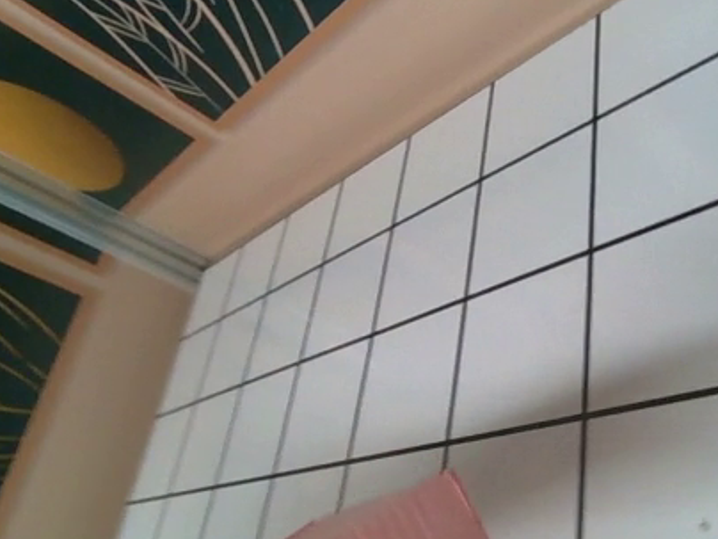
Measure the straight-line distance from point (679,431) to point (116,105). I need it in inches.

25.4 in.

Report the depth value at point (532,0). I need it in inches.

21.0 in.

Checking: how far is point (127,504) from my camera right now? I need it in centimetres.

78.9 cm.

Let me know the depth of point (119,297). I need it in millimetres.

934 mm.

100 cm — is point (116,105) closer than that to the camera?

Yes.

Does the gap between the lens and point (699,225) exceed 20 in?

No.

